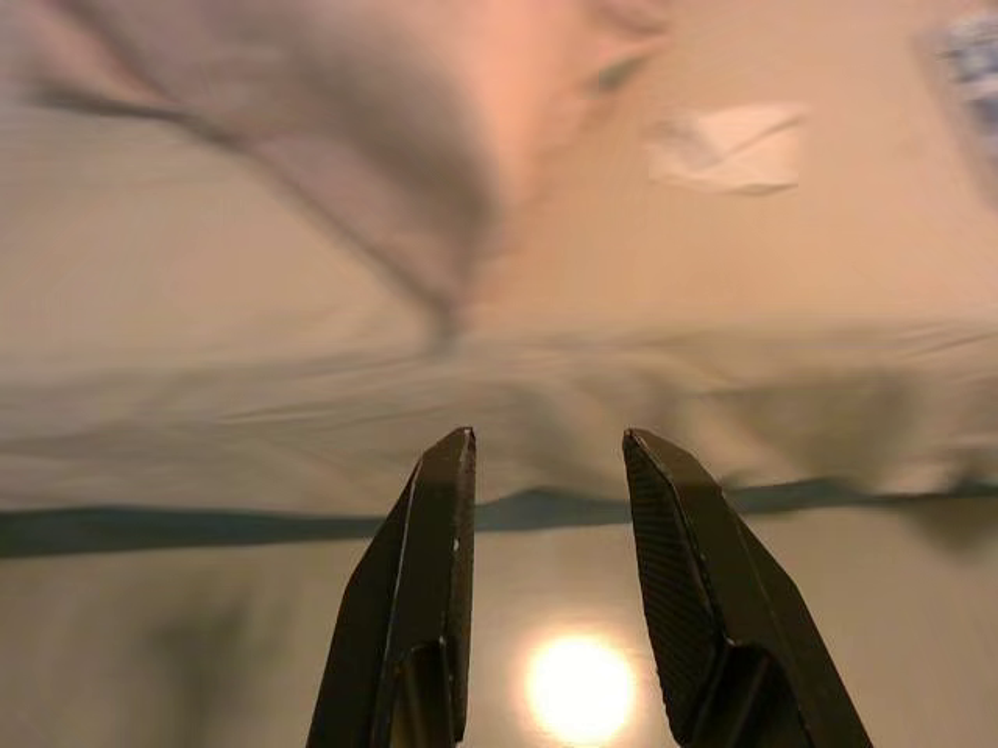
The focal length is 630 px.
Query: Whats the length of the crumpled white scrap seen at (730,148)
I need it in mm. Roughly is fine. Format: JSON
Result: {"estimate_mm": 112}
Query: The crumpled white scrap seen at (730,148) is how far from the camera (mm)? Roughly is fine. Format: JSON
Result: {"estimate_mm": 444}
